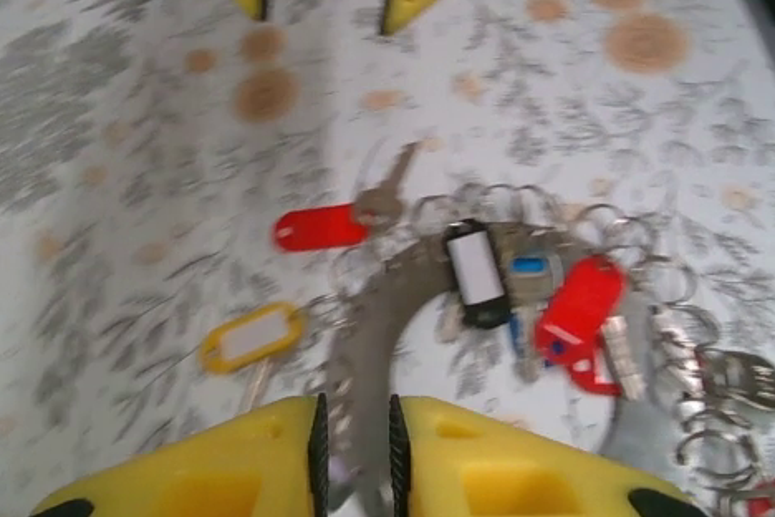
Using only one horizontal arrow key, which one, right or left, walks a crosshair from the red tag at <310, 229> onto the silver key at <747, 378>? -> right
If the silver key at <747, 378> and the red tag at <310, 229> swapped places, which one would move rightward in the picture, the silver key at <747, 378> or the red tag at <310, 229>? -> the red tag
